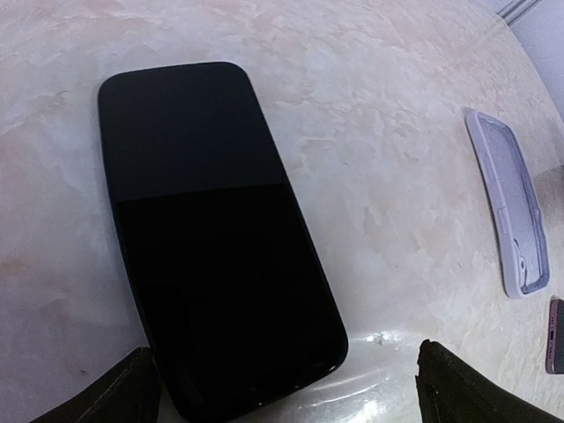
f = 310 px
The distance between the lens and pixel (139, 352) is 9 cm.
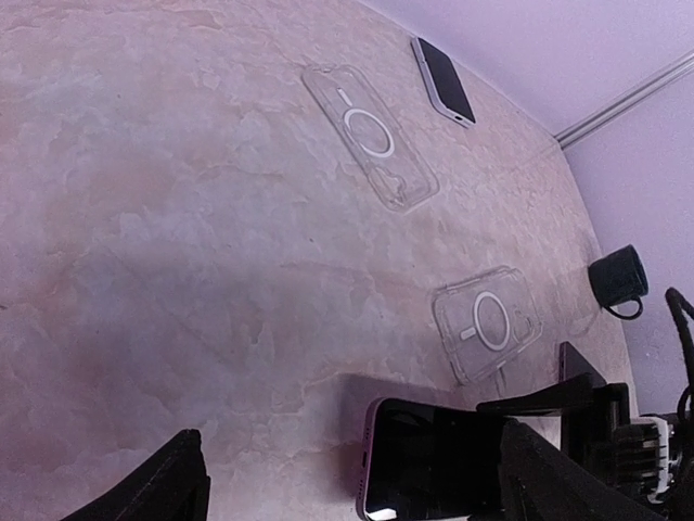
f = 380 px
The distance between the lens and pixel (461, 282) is 32 cm.
